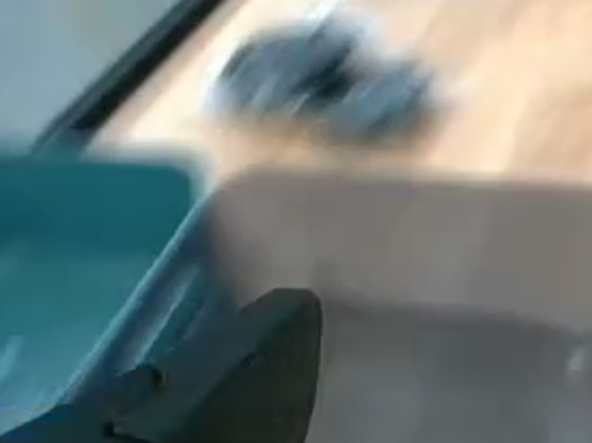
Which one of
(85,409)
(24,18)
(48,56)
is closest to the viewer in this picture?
(85,409)

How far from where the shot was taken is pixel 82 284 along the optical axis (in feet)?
1.361

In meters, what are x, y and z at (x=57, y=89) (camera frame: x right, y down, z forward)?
(-0.730, -0.422, 2.380)

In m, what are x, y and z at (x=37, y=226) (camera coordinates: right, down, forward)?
(-0.141, 0.002, 0.435)

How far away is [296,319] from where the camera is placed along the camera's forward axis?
9.3 cm

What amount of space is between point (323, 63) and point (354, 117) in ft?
0.168

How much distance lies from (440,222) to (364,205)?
0.109 feet

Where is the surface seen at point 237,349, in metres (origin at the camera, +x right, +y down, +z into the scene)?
(-0.006, 0.014, 0.082)

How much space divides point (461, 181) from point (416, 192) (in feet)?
0.071

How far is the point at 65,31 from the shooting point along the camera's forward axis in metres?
2.669

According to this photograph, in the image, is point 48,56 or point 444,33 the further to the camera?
point 48,56

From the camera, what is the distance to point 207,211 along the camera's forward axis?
11.87 inches

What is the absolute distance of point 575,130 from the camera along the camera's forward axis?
0.376 metres

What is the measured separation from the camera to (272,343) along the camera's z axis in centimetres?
8.6

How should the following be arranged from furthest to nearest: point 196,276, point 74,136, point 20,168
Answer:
point 74,136, point 20,168, point 196,276

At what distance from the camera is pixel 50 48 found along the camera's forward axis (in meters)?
2.600

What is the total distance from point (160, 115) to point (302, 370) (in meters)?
0.439

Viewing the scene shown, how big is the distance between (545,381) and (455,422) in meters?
0.041

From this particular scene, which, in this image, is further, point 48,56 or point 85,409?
point 48,56

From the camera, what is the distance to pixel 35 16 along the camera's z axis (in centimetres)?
283.1

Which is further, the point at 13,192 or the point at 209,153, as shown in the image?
the point at 209,153

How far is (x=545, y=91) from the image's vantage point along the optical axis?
16.02 inches
